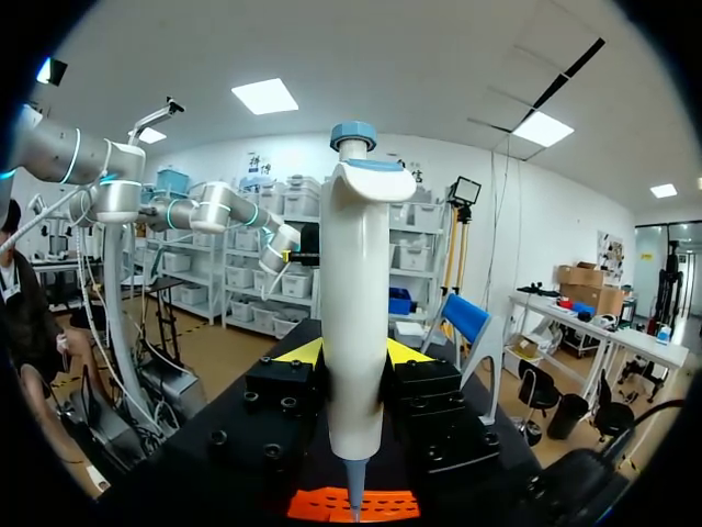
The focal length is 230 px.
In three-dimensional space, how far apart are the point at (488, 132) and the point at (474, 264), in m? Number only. 1.63
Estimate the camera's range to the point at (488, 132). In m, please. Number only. 2.12
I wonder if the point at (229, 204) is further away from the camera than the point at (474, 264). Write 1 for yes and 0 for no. 0
